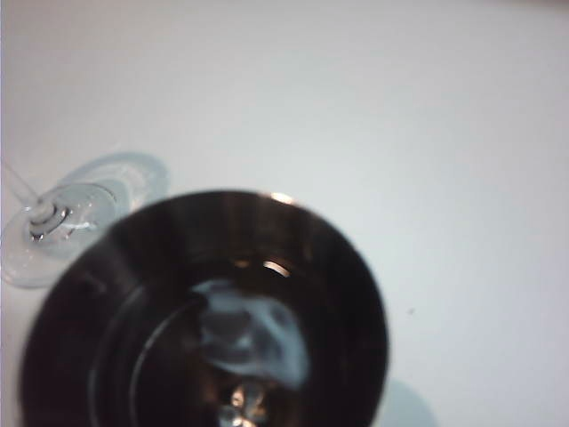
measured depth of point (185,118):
298 millimeters
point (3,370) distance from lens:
194 millimeters
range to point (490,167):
230 millimeters
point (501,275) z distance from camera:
190 millimeters
